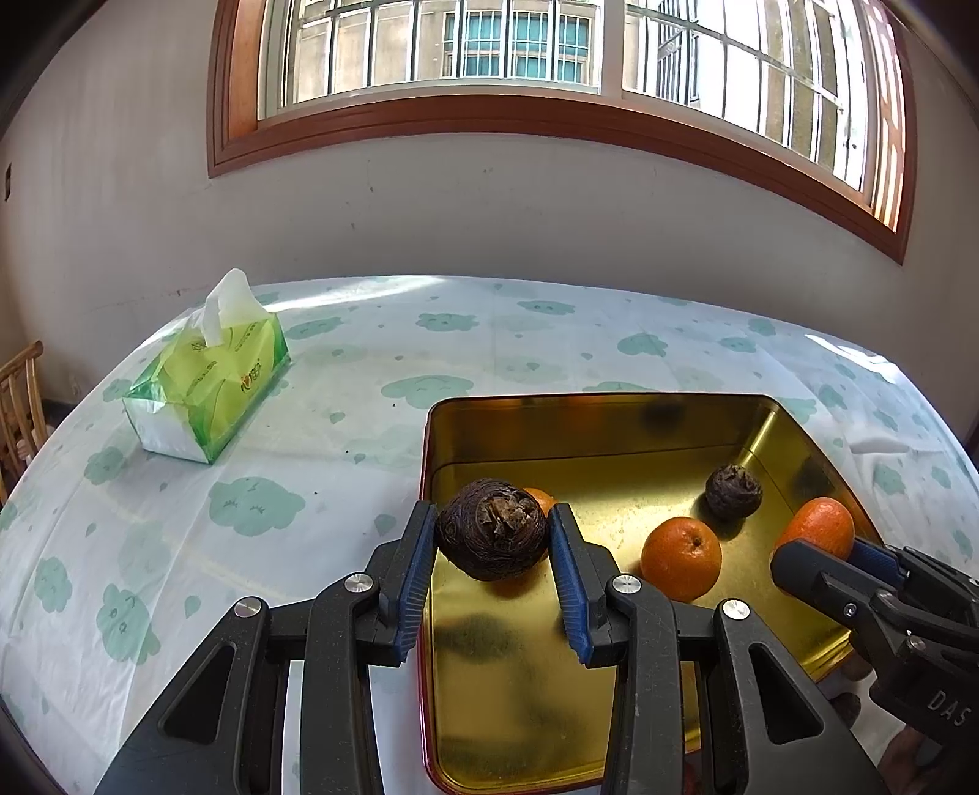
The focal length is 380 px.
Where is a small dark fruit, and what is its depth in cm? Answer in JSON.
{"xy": [491, 528], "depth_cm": 10.7}
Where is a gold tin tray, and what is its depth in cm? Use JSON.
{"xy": [514, 716], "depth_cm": 11.3}
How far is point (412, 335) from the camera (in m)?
0.35
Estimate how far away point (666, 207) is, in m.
0.50
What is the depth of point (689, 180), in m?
0.46
